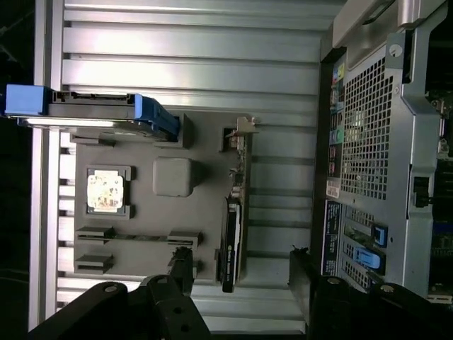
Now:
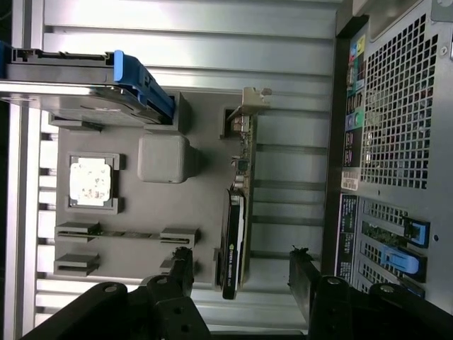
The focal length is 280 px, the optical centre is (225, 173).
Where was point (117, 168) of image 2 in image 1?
[128, 179]
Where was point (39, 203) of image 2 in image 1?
[59, 210]
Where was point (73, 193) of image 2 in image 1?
[91, 201]
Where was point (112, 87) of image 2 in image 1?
[132, 121]
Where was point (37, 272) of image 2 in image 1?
[57, 271]
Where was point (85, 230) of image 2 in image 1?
[102, 234]
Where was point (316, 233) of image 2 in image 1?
[305, 234]
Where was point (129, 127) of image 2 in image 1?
[138, 142]
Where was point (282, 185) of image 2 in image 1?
[274, 193]
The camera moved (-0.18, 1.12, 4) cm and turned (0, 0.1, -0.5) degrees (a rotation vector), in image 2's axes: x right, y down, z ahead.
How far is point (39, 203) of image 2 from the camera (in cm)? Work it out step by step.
Same point in image 1: (59, 210)
Lens distortion: small
With the camera's turn undone = (59, 210) rotated by (0, -0.1, 0.5) degrees = (58, 209)
Shift in x = 58 - 39 = 19 px
Pixels from centre = 58 - 225 = -167 px
Depth = (focal length * move right - pixels from centre * move ahead) / shift = (280 * (-0.18) - (-167) * 4) / 19 = (-50.4 - (-668)) / 19 = 617.6 / 19 = 32.5 cm
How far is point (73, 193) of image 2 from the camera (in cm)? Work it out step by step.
Same point in image 1: (91, 201)
Lens distortion: small
With the camera's turn undone = (91, 201) rotated by (0, -0.1, 0.5) degrees = (90, 200)
Shift in x = 90 - 73 = 17 px
Pixels from centre = 90 - 225 = -135 px
Depth = (focal length * move right - pixels from centre * move ahead) / shift = (280 * (-0.18) - (-135) * 4) / 17 = (-50.4 - (-540)) / 17 = 489.6 / 17 = 28.8 cm
